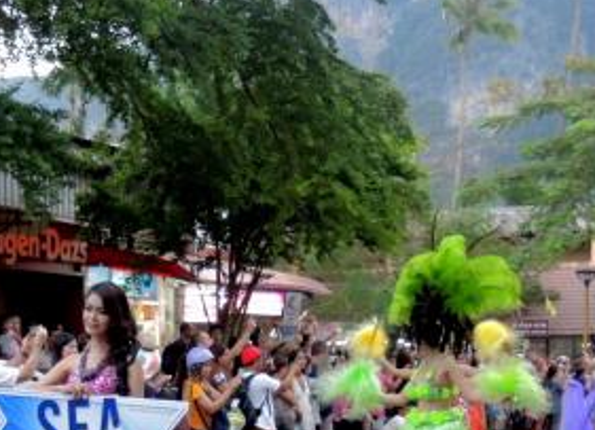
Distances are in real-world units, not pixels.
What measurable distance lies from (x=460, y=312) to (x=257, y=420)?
4.87 m

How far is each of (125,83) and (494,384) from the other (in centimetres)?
982

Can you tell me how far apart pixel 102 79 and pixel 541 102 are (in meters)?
23.4

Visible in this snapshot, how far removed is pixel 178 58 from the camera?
1763cm

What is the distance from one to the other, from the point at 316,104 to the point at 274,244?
4229 mm

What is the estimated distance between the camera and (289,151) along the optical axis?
19.9 metres

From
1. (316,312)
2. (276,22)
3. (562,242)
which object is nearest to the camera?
(276,22)

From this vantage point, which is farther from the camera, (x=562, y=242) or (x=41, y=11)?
(x=562, y=242)

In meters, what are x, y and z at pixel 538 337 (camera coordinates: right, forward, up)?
(8.28, 49.06, -4.21)

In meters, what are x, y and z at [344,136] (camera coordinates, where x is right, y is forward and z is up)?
(0.63, 19.46, 1.06)

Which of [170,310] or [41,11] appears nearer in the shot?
[41,11]

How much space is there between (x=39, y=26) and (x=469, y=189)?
23090mm

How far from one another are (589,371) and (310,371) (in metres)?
7.59

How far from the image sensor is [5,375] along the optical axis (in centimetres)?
1142

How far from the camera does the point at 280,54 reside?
19.3 m

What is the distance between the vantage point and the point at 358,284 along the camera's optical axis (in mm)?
44362

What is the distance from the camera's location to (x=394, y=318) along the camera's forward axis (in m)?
10.9

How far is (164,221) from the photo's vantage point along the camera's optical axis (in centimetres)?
2231

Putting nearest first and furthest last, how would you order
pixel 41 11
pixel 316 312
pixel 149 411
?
pixel 149 411
pixel 41 11
pixel 316 312

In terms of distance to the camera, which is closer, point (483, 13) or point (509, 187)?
point (509, 187)

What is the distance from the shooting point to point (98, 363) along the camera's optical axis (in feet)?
22.8

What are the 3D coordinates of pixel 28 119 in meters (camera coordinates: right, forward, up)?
(-3.05, 16.40, 1.08)

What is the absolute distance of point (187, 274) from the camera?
2517 cm
